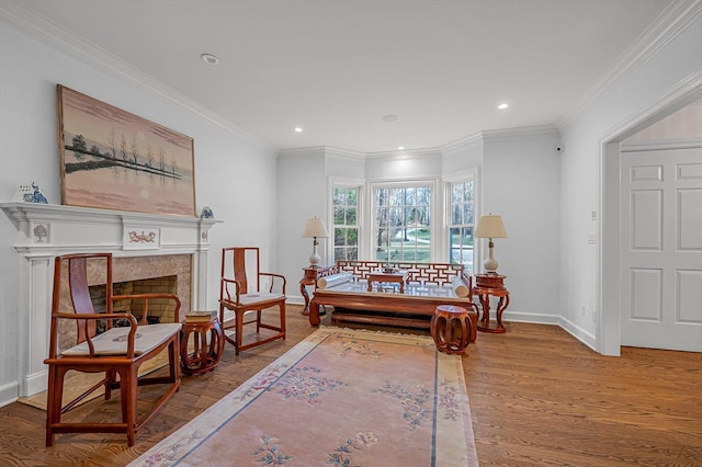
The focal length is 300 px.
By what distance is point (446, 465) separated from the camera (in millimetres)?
1464

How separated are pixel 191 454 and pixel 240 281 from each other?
2.11m

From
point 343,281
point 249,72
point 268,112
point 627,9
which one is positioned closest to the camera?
point 627,9

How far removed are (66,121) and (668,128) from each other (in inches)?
217

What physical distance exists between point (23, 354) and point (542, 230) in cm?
531

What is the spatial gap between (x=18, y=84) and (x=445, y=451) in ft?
11.8

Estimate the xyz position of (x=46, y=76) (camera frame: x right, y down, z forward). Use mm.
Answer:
(-2263, -1170, 2211)

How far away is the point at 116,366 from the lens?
161 cm

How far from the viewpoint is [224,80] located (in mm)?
2936

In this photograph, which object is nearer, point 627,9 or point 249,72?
point 627,9

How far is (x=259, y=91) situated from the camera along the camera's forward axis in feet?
10.3

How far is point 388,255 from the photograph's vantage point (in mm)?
5293

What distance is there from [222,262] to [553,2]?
387 centimetres

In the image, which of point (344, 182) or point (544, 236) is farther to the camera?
point (344, 182)

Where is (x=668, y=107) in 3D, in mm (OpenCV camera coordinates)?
(2332, -922, 2184)

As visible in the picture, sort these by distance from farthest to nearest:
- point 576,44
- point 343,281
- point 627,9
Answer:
point 343,281
point 576,44
point 627,9

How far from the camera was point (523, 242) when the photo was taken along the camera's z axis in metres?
4.09

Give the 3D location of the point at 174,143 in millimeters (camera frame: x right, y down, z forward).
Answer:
(-1935, -995, 3270)

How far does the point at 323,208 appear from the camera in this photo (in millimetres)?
5023

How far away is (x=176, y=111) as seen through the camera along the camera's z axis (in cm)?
331

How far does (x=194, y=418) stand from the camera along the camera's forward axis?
6.06 ft

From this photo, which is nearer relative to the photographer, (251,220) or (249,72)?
(249,72)

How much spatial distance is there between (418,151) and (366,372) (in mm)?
3780
